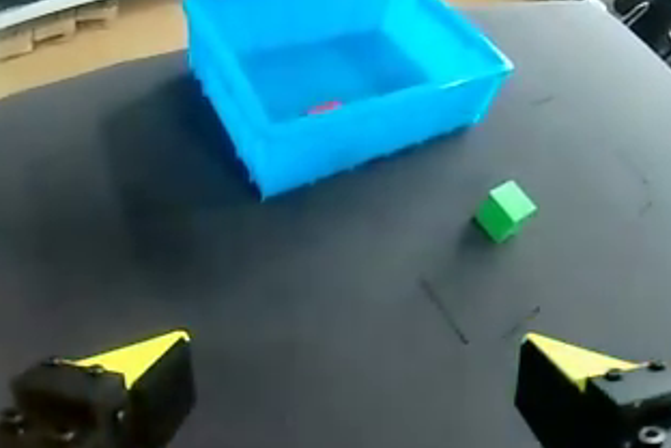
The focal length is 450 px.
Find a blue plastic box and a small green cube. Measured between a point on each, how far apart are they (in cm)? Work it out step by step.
Blue plastic box: pixel (325, 74), depth ≈ 40.0 cm
Small green cube: pixel (508, 207), depth ≈ 31.0 cm
Gap in the image plane ≈ 17.7 cm
Depth gap = 40.0 - 31.0 = 9.0 cm
Total distance = √(gap in the image plane² + depth gap²) = √(17.7² + 9.0²) = 19.9 cm
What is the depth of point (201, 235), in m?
0.28
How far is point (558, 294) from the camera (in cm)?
30.4
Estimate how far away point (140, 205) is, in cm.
28.4
